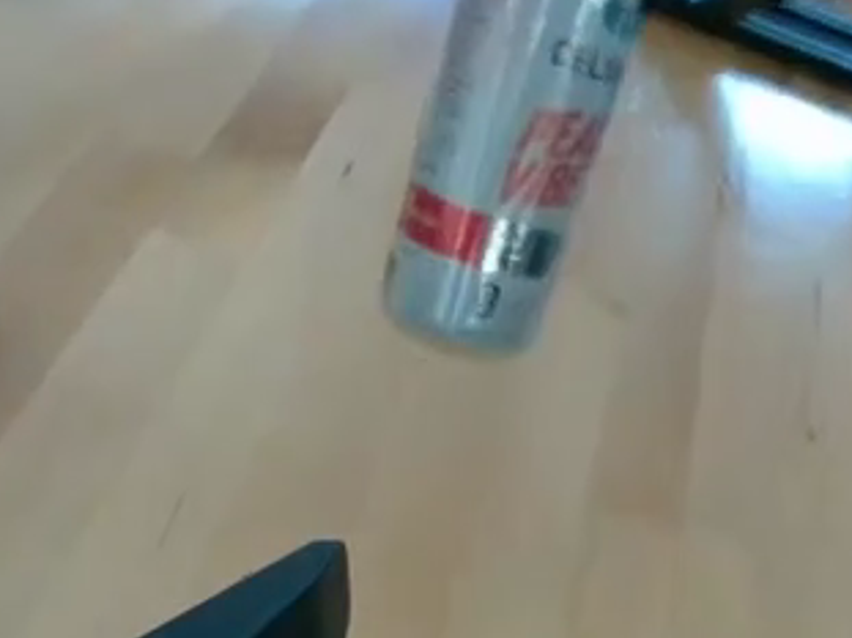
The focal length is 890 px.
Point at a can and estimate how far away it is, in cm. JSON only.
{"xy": [549, 12], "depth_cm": 25.5}
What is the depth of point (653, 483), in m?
0.420
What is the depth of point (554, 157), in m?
0.276
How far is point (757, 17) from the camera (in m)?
0.664
